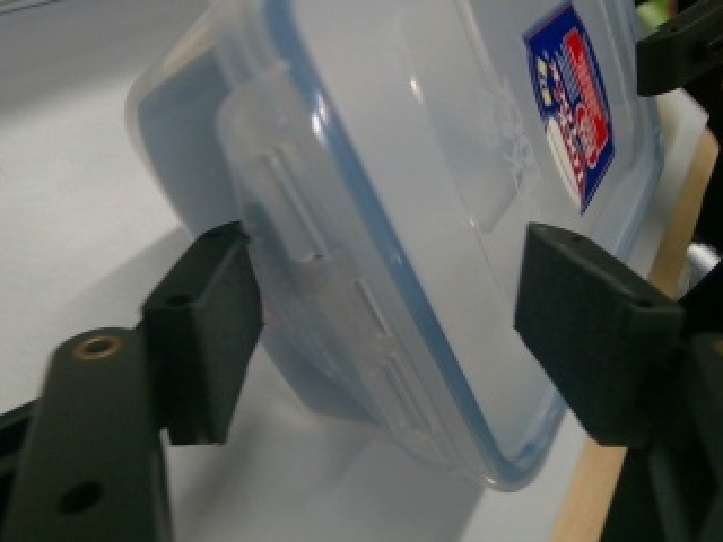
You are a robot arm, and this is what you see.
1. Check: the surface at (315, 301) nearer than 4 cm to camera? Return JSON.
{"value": false}
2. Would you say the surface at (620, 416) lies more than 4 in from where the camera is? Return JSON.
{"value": false}
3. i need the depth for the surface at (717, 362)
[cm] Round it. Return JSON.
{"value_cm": 7}
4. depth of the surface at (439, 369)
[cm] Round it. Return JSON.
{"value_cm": 11}
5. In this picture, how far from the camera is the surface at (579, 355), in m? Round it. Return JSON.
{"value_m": 0.09}
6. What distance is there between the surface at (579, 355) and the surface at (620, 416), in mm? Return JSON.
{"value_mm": 12}
